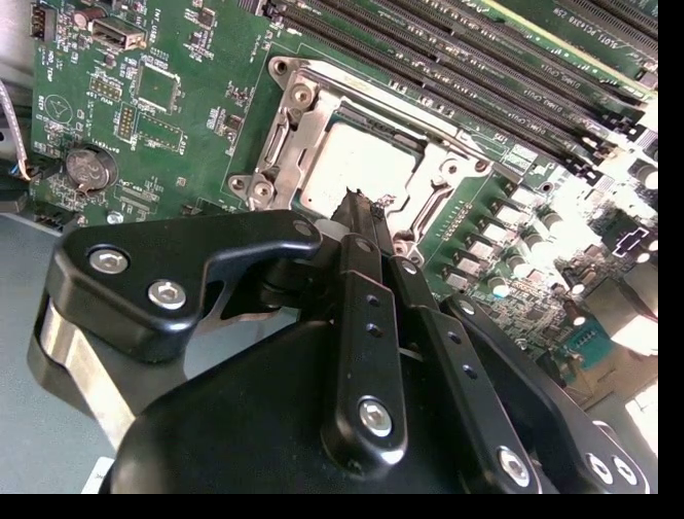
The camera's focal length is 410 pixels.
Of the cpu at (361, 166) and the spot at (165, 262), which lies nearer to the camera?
the spot at (165, 262)
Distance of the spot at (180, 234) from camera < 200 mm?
yes
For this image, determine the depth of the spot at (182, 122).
Around 178 mm.
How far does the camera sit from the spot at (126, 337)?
I'd say 68 mm.
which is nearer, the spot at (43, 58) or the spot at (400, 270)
Closer: the spot at (400, 270)
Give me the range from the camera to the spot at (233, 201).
The camera is 196 mm from the spot at (233, 201).
